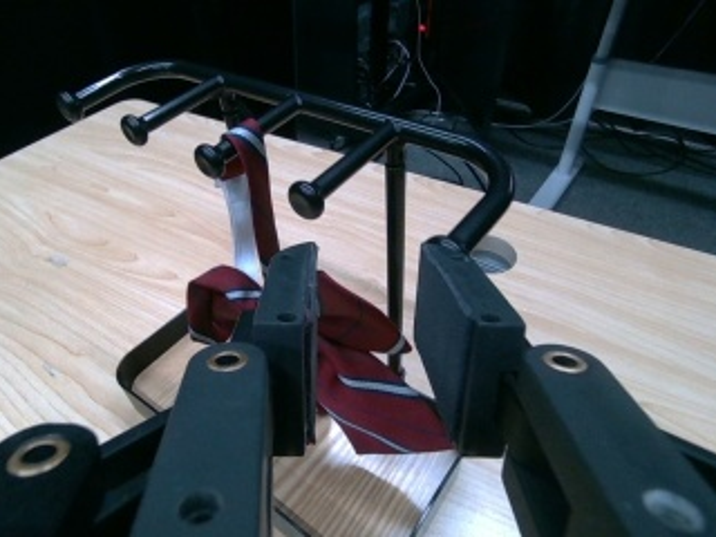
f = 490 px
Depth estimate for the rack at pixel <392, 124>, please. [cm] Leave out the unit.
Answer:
17.0
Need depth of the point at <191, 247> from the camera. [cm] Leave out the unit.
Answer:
42.3
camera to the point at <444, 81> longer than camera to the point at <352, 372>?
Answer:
yes
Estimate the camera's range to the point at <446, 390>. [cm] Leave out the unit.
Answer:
8.7
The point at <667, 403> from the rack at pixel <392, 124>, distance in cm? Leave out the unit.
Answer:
25.6
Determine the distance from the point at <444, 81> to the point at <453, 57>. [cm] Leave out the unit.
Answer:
9.7
